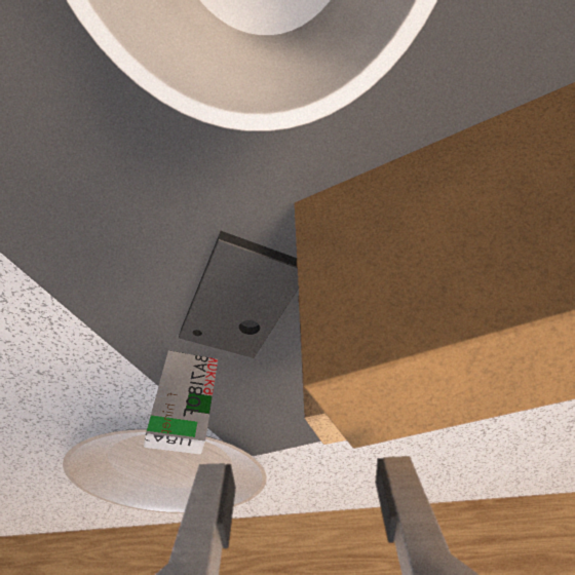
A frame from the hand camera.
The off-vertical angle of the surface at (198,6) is 7°.
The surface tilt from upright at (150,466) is 90°.
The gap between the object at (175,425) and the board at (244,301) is 1.9 cm.
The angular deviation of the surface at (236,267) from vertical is 90°.
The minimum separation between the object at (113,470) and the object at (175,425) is 5.9 cm.
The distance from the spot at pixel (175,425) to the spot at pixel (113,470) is 20.2 cm.
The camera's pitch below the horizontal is 48°.
